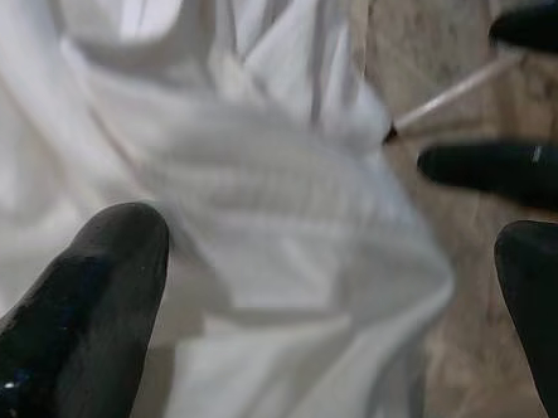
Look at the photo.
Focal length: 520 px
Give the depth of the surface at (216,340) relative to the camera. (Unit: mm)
I'd say 111 mm.
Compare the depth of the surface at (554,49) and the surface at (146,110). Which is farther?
I think the surface at (554,49).
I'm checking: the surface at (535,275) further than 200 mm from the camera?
No.
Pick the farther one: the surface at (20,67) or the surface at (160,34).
The more distant is the surface at (160,34).
